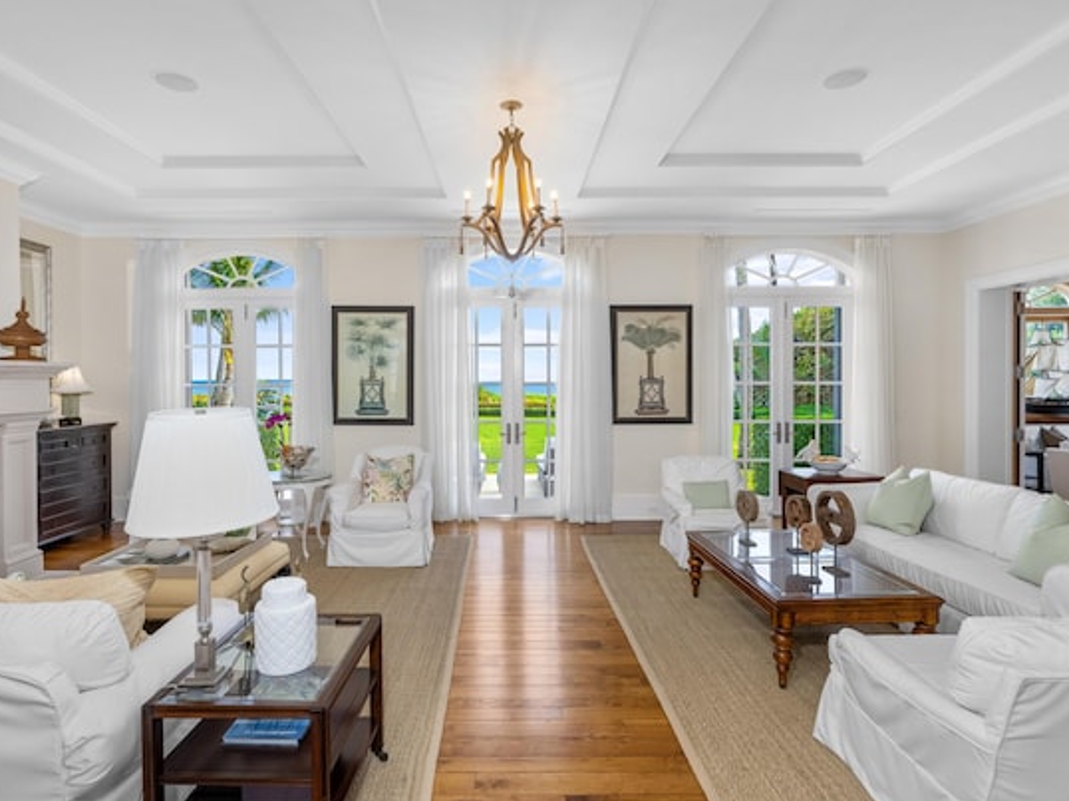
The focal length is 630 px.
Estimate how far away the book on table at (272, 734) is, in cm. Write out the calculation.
Endpoints: (224, 732), (307, 732)
True size ≈ 26.8 cm
Apparent size = 307 - 224 = 83 px
Distance = focal length × true size / apparent size = 630 × 26.8 / 83 = 203.4 cm
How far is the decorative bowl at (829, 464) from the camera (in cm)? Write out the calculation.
Endpoints: (810, 462), (847, 466)
True size ≈ 33.5 cm
Apparent size = √((847 - 810)² + (466 - 462)²) = 37 px
Distance = focal length × true size / apparent size = 630 × 33.5 / 37 = 570.4 cm
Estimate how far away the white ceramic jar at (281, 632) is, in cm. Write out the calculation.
Endpoints: (284, 576), (286, 676)
True size ≈ 32.5 cm
Apparent size = √((286 - 284)² + (676 - 576)²) = 100 px
Distance = focal length × true size / apparent size = 630 × 32.5 / 100 = 204.8 cm
